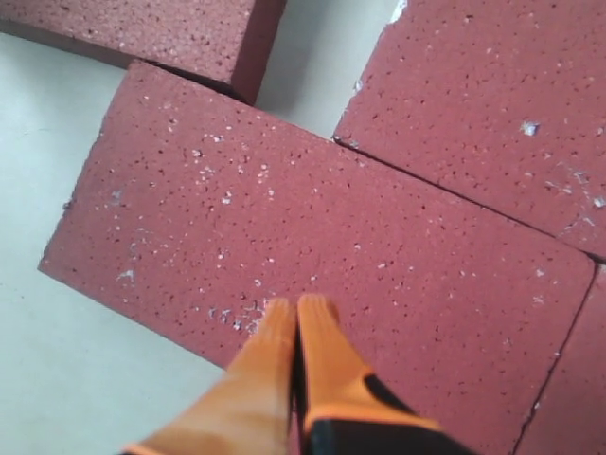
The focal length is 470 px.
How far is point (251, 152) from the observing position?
0.226 m

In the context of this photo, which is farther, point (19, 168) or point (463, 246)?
point (19, 168)

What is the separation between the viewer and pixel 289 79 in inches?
10.69

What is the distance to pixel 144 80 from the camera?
237mm

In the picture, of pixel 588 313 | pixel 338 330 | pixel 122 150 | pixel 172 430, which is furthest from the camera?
pixel 122 150

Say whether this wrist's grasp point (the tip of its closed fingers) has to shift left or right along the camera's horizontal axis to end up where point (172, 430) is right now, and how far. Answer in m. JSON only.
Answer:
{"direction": "left", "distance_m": 0.017}

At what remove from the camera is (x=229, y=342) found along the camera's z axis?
0.222m

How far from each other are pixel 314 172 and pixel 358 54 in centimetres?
8.7

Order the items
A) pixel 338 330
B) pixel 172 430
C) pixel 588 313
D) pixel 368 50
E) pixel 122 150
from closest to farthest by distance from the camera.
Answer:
1. pixel 172 430
2. pixel 338 330
3. pixel 588 313
4. pixel 122 150
5. pixel 368 50

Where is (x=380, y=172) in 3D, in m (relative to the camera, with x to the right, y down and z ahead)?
(0.037, -0.016, 0.217)

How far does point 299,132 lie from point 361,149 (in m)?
0.031

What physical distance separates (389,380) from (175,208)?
0.129 metres

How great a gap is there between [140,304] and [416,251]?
0.443 ft

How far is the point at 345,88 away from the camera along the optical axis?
0.266 m

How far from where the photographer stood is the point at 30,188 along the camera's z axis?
29.5 centimetres

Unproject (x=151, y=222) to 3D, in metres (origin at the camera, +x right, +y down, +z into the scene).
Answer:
(-0.074, 0.007, 0.232)

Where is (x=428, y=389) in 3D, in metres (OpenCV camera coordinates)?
(0.056, 0.081, 0.208)

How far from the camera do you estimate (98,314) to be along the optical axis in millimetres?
286

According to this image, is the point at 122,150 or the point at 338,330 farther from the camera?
the point at 122,150

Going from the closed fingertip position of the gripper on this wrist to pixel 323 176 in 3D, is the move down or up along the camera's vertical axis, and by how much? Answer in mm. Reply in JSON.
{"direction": "up", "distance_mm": 46}

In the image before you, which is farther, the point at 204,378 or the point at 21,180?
the point at 21,180

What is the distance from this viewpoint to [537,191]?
0.205 m

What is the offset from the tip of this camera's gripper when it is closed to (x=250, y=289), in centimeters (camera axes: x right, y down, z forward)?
(-2.4, 0.7, 10.2)

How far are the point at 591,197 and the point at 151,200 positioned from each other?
0.660ft

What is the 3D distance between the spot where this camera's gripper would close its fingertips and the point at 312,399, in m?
0.046

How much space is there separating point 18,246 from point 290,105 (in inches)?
7.56

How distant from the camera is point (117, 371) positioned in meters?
0.282
